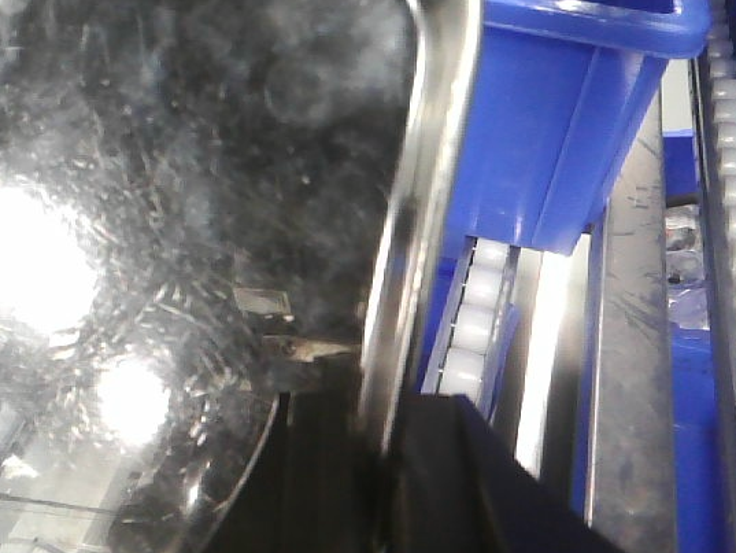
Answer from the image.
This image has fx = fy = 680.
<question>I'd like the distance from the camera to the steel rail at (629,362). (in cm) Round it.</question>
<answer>39 cm</answer>
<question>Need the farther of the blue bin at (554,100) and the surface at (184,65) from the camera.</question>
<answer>the blue bin at (554,100)</answer>
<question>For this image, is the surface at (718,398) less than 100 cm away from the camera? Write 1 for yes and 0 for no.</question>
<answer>1</answer>
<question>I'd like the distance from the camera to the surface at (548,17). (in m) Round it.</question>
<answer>0.33 m</answer>
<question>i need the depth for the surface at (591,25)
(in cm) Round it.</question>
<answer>33 cm</answer>
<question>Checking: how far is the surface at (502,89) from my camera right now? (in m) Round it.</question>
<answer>0.38 m</answer>
